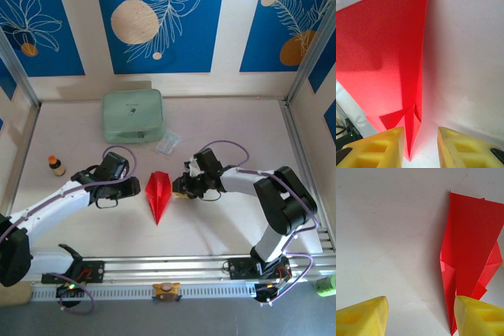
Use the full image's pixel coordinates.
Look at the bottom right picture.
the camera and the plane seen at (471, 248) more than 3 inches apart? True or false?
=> True
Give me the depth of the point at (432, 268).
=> 8 inches
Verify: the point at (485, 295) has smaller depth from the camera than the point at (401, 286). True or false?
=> False
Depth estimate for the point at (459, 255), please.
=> 7 inches
